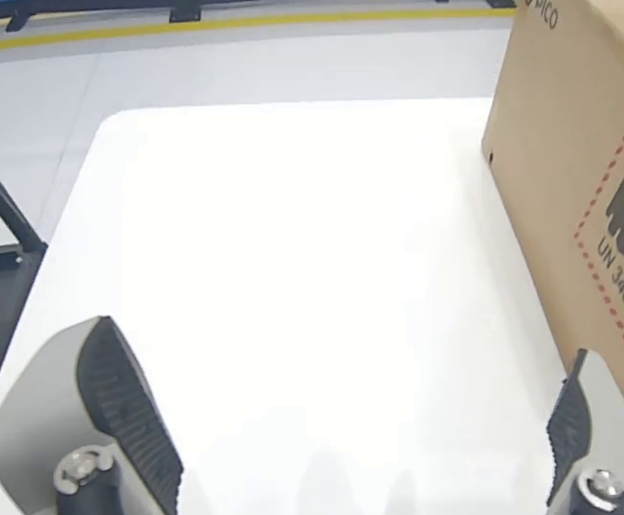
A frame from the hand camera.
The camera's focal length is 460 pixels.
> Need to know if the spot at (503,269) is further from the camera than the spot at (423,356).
yes
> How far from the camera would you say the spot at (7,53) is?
I'd say 2.07 metres.
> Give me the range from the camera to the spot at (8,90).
It's roughly 1.85 metres from the lens.
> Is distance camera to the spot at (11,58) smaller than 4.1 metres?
yes
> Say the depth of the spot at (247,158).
Roughly 0.44 metres.
